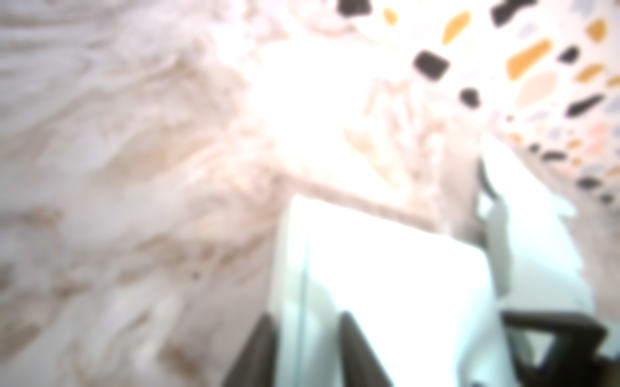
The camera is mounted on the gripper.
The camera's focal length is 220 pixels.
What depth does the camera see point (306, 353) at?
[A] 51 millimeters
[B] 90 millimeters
B

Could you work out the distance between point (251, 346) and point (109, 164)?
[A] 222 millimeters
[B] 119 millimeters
B

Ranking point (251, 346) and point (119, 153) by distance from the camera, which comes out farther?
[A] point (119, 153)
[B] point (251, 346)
A

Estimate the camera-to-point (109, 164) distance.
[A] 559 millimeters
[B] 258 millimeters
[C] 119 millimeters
C

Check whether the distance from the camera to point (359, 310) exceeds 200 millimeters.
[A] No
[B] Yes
A

